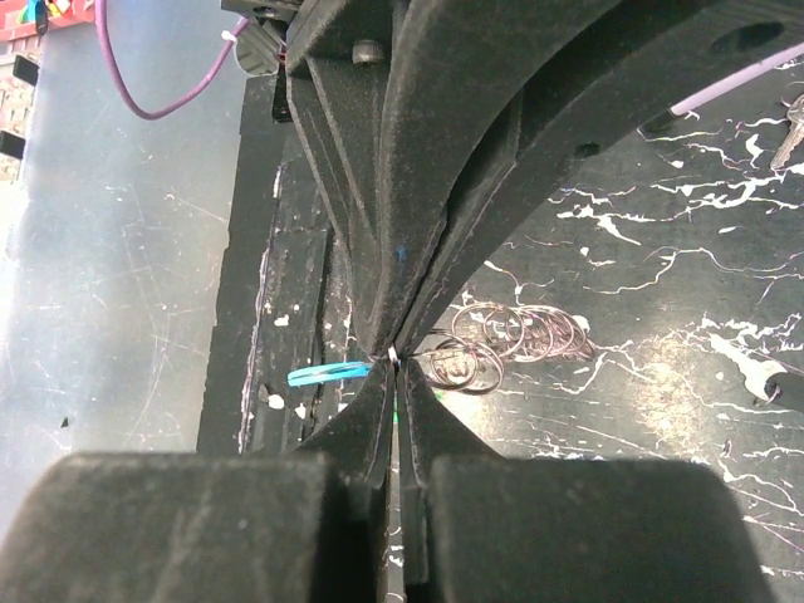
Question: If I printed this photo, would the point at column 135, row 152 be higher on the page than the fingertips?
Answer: yes

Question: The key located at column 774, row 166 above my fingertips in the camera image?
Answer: yes

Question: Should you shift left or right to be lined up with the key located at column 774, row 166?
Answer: right

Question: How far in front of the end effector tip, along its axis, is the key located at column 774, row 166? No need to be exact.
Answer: 0.21 m

